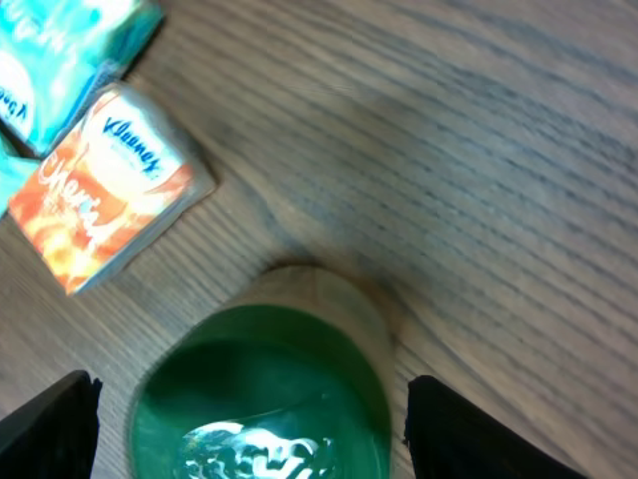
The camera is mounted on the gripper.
the orange packet at 121,178 horizontal side vs hand	Left.
jaw alignment to the small teal packet at 56,47	Left 7.8 cm and up 6.9 cm.
the small teal packet at 56,47 depth along approach from fingertips	10.3 cm.
the orange packet at 121,178 along-axis offset from fingertips	8.0 cm.
range to the green-lidded jar at 259,406 from gripper tips	0.9 cm.
